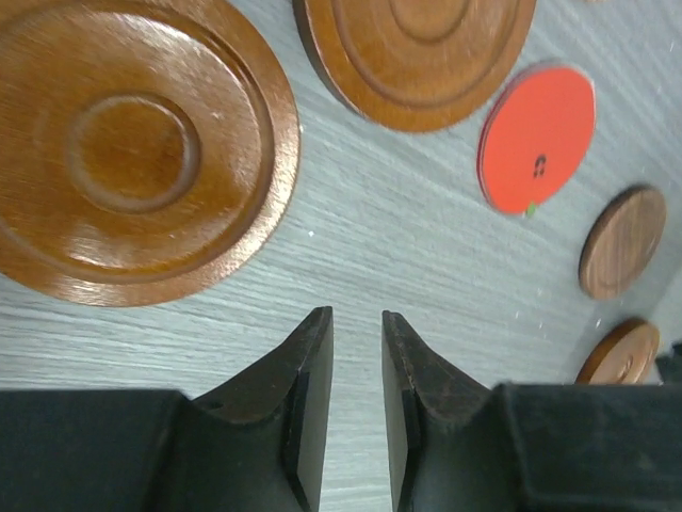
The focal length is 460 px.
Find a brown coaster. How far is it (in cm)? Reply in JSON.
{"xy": [624, 235], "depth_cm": 32.9}
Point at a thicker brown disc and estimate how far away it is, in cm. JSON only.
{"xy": [411, 58], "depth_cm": 18.2}
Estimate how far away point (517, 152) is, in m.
0.24
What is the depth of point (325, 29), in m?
0.16
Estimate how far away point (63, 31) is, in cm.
12.4
